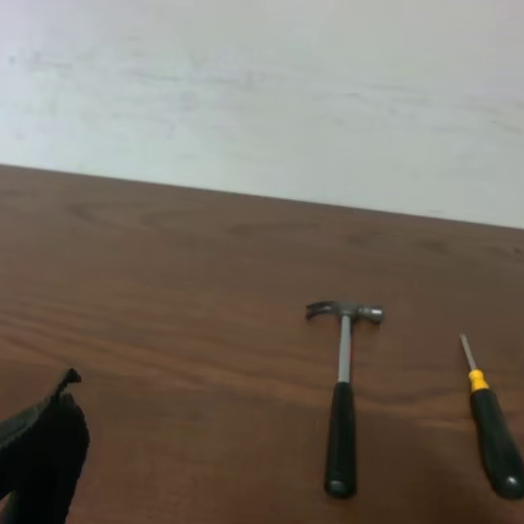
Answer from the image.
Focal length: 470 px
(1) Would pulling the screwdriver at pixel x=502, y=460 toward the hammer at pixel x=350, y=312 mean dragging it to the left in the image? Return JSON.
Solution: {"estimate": "yes"}
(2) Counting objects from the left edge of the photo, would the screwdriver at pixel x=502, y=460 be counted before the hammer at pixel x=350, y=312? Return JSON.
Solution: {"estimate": "no"}
